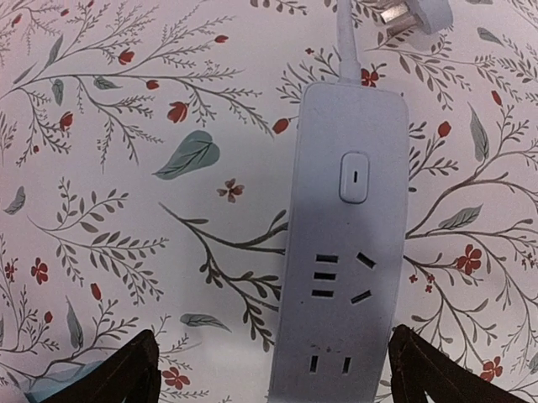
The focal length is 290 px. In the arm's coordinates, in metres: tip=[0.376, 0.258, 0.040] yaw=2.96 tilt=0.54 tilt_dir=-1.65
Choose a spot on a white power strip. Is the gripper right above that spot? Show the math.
White power strip: pixel (348, 213)
Where the gripper would land: (274, 344)
Error right in the image ≈ 0.027 m
Error up in the image ≈ 0.048 m
Image right, in the arm's axes = (cos(yaw), sin(yaw)) = (cos(2.96), sin(2.96)) = (-0.984, 0.181)
Image up, in the arm's axes = (-sin(yaw), cos(yaw)) = (-0.181, -0.984)
Move = error right * image right + error up * image up = 0.027 * (-0.984, 0.181) + 0.048 * (-0.181, -0.984) = (-0.035, -0.042) m
New position = tip + move = (0.376, 0.258) + (-0.035, -0.042) = (0.341, 0.216) m
Length of the move = sqrt((-0.035)^2 + (-0.042)^2) = 0.055 m
Lined up (within 0.02 m)? 0.055 >= 0.02, so no
